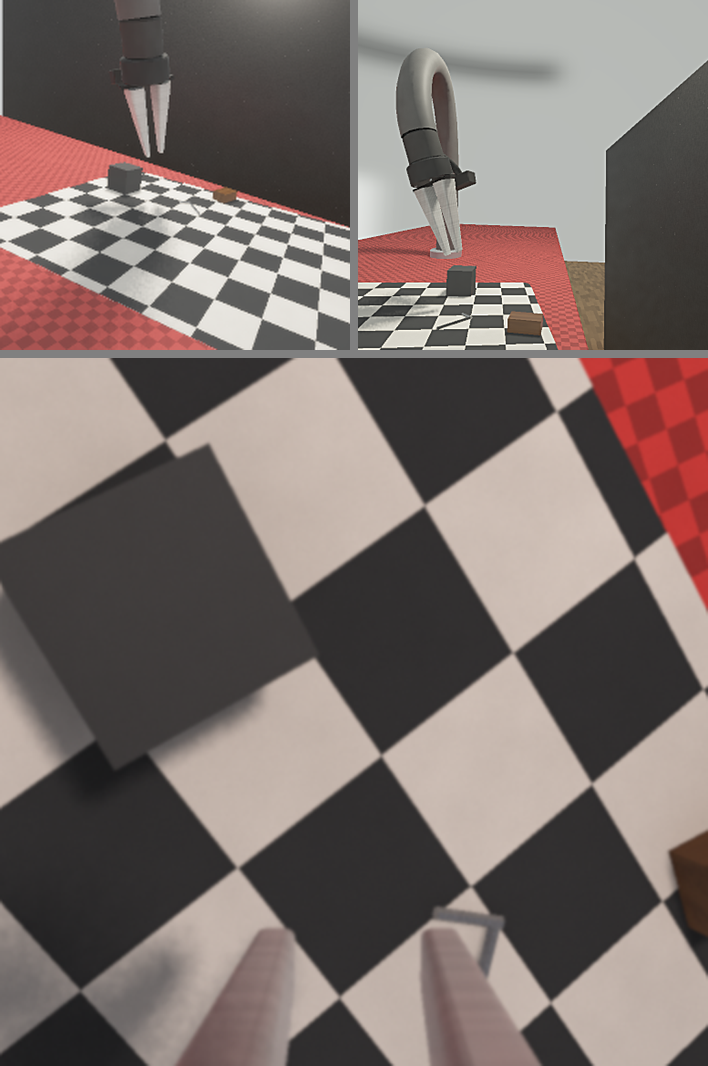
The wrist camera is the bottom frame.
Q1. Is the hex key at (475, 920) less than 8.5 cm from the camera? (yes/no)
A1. no

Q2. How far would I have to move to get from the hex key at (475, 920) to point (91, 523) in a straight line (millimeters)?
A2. My estimate is 142 mm.

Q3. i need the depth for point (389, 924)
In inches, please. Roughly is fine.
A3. Approximately 8 in.

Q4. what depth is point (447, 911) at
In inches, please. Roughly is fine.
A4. It's about 8 in away.

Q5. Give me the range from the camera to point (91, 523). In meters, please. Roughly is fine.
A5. Approximately 0.13 m.

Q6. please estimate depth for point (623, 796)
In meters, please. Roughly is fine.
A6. Roughly 0.23 m from the viewpoint.

